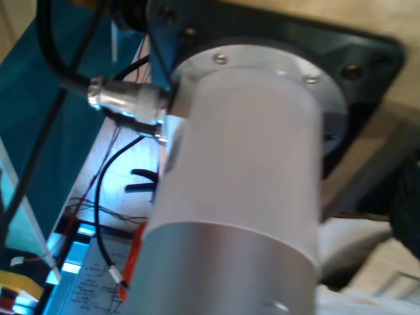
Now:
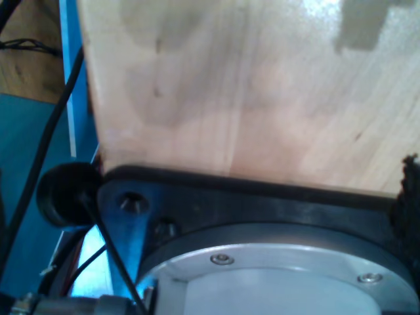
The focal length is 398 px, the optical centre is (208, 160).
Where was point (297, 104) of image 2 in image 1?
out of view
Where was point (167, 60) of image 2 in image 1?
out of view
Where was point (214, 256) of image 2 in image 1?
[216, 57]
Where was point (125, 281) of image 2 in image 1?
[160, 76]
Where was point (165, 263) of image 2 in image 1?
[186, 61]
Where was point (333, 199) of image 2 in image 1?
[290, 19]
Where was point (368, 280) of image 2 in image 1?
[311, 81]
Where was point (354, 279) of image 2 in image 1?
[301, 79]
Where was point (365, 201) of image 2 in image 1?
[310, 22]
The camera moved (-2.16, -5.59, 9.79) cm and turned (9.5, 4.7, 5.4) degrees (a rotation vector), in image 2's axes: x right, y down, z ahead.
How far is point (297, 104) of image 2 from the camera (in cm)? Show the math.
Match in image 1: out of view, so can't triangulate
Estimated depth ≈ 11.3 cm
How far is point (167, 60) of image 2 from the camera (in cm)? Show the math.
Match in image 1: out of view, so can't triangulate
Estimated depth ≈ 10.6 cm
